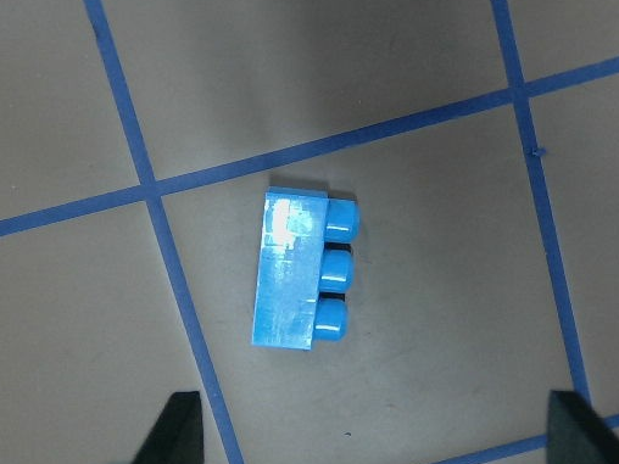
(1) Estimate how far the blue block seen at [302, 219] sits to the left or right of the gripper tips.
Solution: Left 1.3 inches.
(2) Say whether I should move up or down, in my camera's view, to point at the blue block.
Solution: Up.
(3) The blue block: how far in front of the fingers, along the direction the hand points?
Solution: 6.9 inches.
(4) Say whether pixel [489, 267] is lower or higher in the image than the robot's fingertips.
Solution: Higher.
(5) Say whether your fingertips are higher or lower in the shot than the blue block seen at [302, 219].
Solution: Lower.
